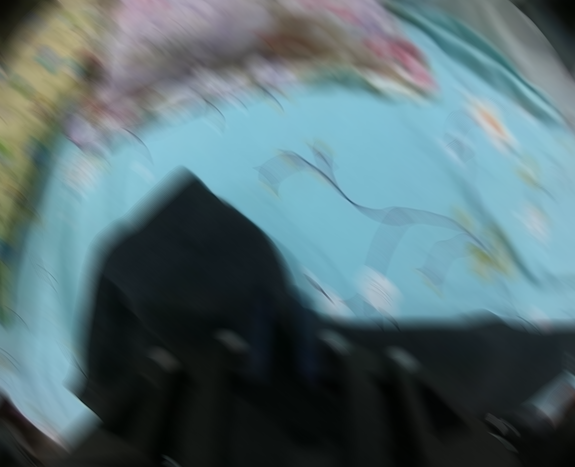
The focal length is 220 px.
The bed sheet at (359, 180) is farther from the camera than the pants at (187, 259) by 27 millimeters.
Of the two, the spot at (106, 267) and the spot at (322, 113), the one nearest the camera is the spot at (106, 267).
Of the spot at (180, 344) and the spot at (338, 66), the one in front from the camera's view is the spot at (180, 344).
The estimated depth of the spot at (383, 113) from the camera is 170 millimeters.
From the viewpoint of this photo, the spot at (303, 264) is 150 millimeters away.
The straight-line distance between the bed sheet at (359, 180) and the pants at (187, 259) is 137 millimeters.
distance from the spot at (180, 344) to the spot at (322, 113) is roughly 212 millimeters
